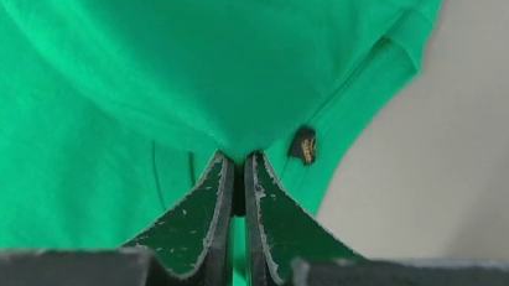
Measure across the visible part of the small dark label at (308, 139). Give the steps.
Real size ≈ 1.7 cm
Edge pixels: (299, 158), (314, 130)
Apparent size = √((314 - 299)² + (158 - 130)²) = 32 px
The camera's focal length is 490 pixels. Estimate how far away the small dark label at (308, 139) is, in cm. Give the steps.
Distance = focal length × real size / apparent size = 490 × 1.7 / 32 = 26.0 cm
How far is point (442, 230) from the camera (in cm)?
26.3
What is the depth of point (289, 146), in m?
0.252
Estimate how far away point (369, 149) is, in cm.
25.5
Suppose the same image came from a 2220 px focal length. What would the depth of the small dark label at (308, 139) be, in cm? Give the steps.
Distance = focal length × real size / apparent size = 2220 × 1.7 / 32 = 117.9 cm
